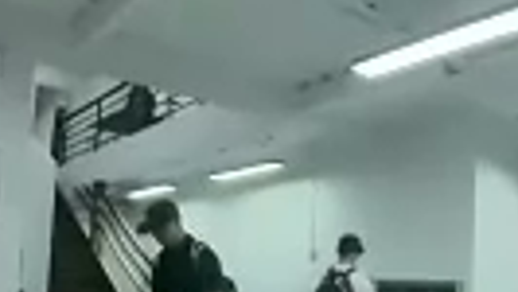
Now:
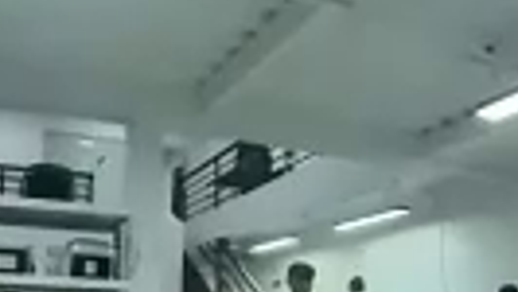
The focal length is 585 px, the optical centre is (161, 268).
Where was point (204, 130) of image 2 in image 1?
[81, 65]
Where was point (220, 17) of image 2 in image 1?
out of view
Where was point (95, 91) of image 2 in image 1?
out of view
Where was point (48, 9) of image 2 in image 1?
out of view
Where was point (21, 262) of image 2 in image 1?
out of view
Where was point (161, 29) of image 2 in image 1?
out of view
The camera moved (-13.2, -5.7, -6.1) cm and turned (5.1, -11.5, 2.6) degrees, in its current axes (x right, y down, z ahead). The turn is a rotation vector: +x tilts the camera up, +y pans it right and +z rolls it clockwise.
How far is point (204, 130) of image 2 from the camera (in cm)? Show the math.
Match in image 1: (81, 65)
Lens distortion: too large to triangulate
Depth by eye ≈ 412.8 cm
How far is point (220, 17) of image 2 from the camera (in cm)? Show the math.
Match in image 1: out of view, so can't triangulate
Depth by eye ≈ 311.4 cm
